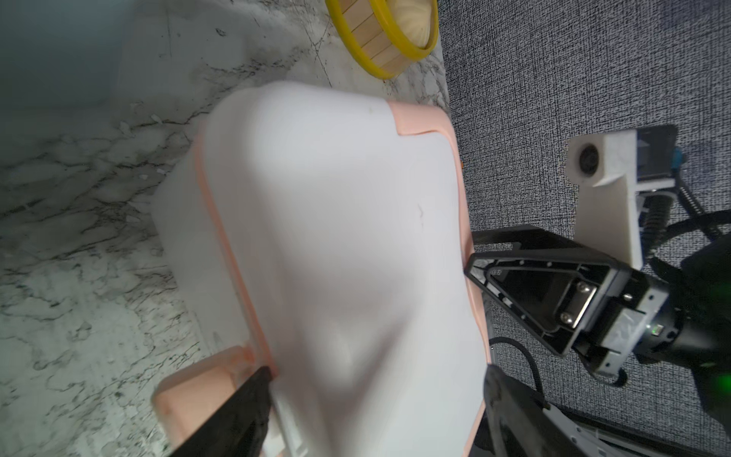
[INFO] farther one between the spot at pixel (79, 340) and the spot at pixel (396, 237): the spot at pixel (79, 340)
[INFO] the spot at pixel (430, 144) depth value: 0.138 m
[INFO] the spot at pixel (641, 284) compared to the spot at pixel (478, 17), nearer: the spot at pixel (641, 284)
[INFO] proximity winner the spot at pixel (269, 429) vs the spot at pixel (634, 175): the spot at pixel (269, 429)
